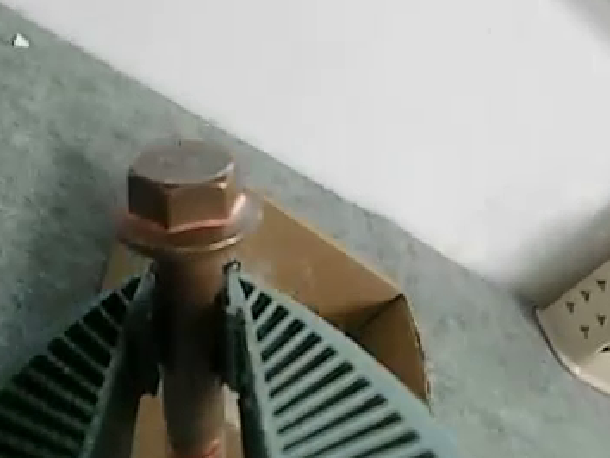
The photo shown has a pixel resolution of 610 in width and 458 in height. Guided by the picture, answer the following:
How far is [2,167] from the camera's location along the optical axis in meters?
0.348

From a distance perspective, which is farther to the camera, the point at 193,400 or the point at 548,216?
the point at 548,216

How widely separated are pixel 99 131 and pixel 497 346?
35.3 centimetres

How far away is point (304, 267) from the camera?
415 millimetres

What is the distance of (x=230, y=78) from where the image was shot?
1.675 feet

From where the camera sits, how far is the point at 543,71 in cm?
55.3

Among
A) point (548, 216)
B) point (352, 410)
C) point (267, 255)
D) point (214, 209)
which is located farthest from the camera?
point (548, 216)

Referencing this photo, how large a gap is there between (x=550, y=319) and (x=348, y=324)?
32.0cm

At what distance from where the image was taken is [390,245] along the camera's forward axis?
61.1 centimetres

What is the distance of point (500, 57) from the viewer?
0.539 metres

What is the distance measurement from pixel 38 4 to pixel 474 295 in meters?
0.413

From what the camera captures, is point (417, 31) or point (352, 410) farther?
point (417, 31)

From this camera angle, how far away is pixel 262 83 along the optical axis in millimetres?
517

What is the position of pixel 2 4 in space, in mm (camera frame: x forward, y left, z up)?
(444, 181, 135)

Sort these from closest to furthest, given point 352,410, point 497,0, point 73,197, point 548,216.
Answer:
point 352,410
point 73,197
point 497,0
point 548,216

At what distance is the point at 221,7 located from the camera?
0.475 metres

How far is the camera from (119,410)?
0.347 ft

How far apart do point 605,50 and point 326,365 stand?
506 millimetres

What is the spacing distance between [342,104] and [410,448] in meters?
0.464

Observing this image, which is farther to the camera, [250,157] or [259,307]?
[250,157]

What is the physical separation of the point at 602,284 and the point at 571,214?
66 millimetres

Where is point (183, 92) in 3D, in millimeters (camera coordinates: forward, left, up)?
(510, 81, 92)

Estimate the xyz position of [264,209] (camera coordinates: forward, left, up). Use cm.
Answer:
(39.1, 2.0, 1.0)
